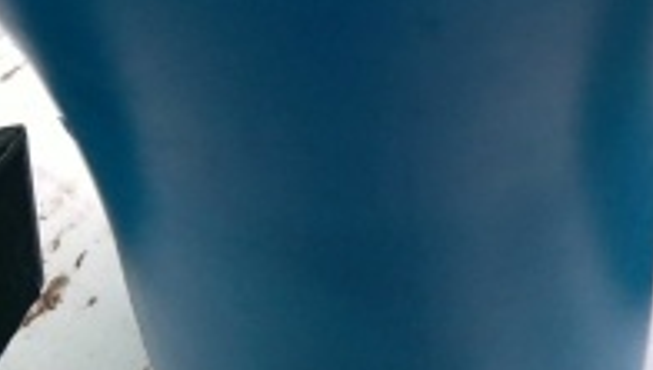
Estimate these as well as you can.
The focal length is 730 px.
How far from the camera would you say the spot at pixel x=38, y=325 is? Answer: about 172mm
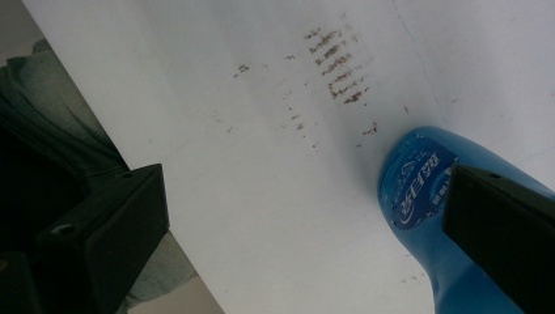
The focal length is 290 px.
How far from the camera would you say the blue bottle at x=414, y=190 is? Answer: about 196mm
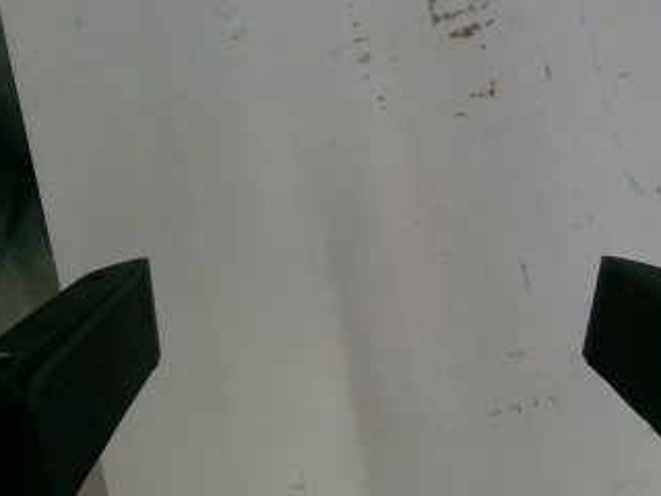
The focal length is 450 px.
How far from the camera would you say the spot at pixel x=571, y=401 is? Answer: about 229mm
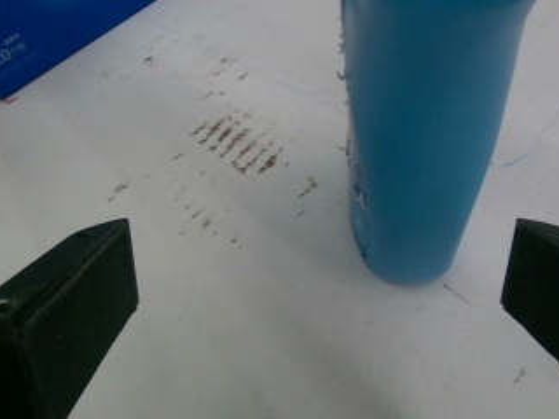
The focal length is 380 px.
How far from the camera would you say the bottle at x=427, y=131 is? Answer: about 109mm
